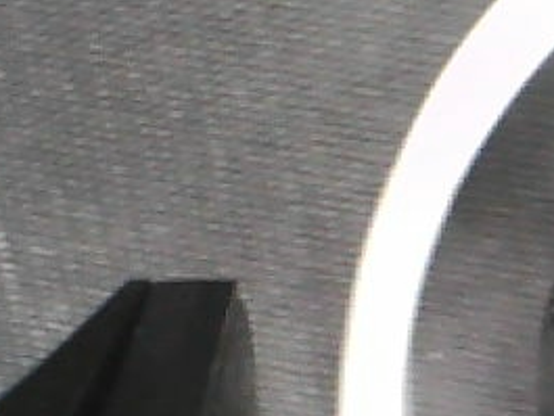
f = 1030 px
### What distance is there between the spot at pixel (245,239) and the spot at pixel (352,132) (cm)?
2.2

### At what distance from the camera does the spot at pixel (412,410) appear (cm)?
15.4

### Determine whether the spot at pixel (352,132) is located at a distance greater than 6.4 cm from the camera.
yep

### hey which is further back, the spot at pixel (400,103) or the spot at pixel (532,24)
spot at pixel (400,103)

